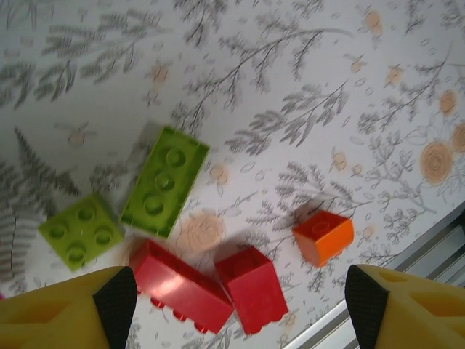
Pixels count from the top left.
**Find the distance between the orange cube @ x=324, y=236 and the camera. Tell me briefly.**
Roughly 7.4 in.

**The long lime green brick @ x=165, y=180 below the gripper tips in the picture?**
No.

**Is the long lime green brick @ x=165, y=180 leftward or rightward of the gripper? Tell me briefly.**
Left.

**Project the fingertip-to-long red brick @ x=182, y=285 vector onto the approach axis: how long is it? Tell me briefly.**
The long red brick @ x=182, y=285 is 1.8 in ahead.

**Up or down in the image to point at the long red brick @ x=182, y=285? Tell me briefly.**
It's down.

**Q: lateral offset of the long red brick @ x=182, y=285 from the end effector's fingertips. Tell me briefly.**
Estimate: 1.3 in to the left.

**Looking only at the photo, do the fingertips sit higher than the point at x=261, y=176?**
No.

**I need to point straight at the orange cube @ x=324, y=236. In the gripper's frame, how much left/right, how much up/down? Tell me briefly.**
Move 2.3 in to the right and 1.9 in down.

